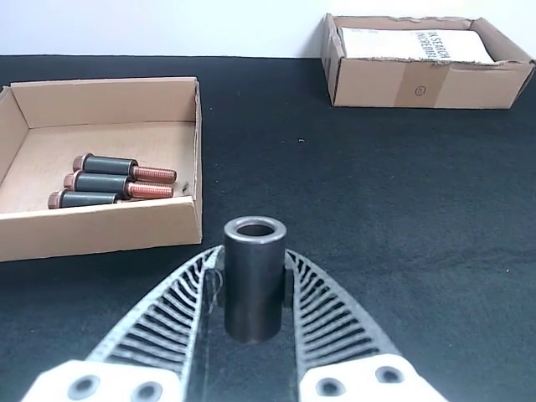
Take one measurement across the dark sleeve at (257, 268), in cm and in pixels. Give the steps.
Real span ~ 4.1 cm
Edges: (257, 216), (257, 342)
Span in pixels = 342 - 216 = 126 px
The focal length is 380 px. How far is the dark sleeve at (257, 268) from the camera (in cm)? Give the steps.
Depth = focal length * real span / span in pixels = 380 * 4.1 / 126 = 12.4 cm
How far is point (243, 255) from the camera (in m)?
0.12
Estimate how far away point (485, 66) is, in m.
0.37
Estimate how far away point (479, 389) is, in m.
0.20
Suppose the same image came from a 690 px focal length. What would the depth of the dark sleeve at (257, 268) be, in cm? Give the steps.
Depth = focal length * real span / span in pixels = 690 * 4.1 / 126 = 22.5 cm
